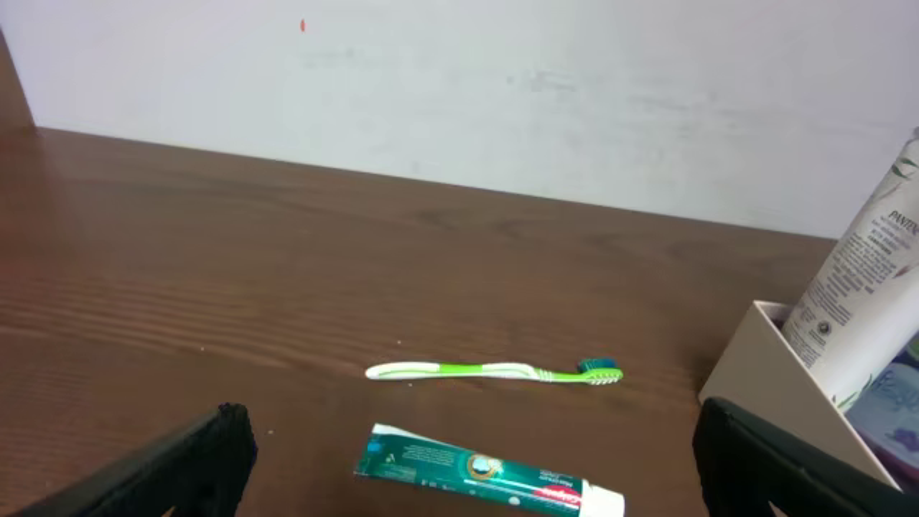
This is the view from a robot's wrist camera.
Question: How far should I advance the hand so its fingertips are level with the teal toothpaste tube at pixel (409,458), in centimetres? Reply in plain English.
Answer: Along the gripper's pointing direction, the teal toothpaste tube at pixel (409,458) lies ahead of the fingertips by 11.4 cm.

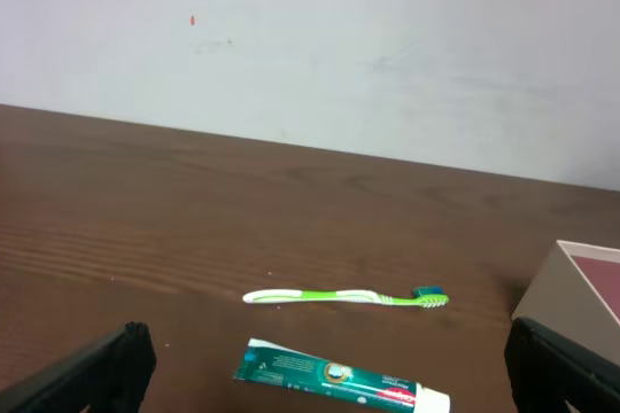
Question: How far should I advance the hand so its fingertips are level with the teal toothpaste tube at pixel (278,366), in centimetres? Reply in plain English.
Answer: Along the gripper's pointing direction, the teal toothpaste tube at pixel (278,366) lies ahead of the fingertips by 11.3 cm.

